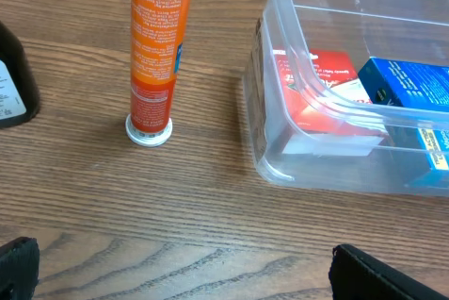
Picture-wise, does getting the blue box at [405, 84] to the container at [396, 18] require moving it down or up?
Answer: up
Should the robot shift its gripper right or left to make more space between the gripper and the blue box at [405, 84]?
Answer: left
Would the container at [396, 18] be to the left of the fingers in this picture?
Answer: no
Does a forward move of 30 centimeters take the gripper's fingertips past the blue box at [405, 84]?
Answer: yes
